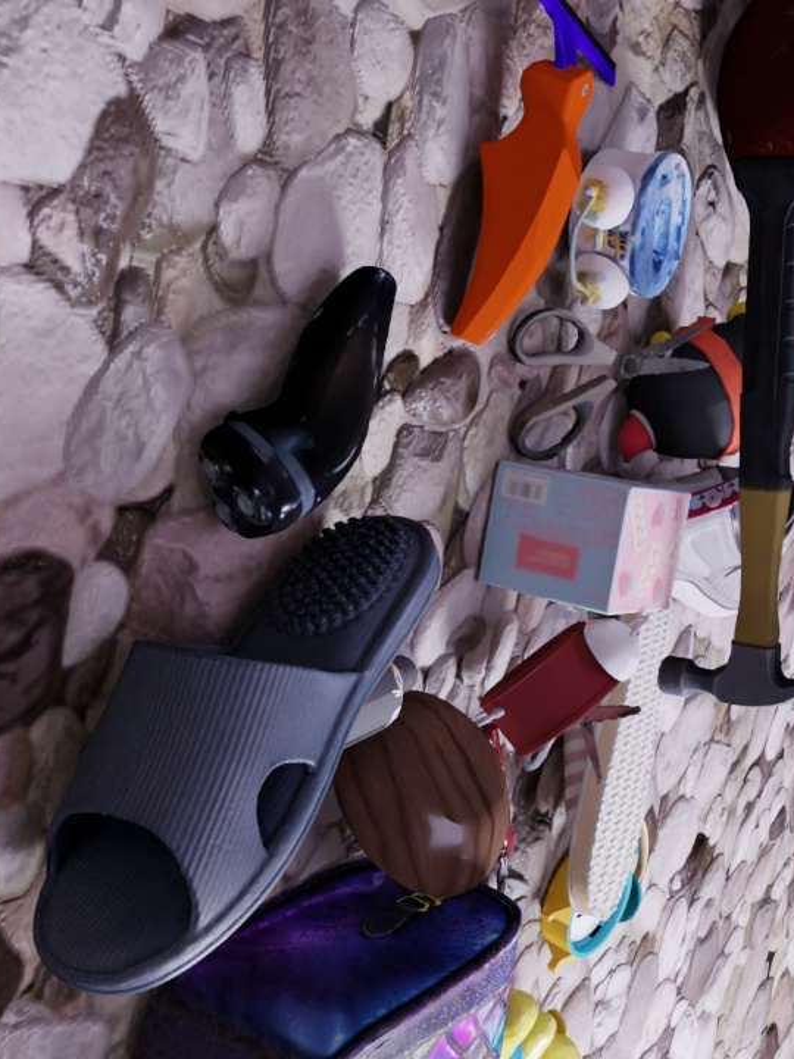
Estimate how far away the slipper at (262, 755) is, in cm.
57.4
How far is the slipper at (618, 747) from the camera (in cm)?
98.9
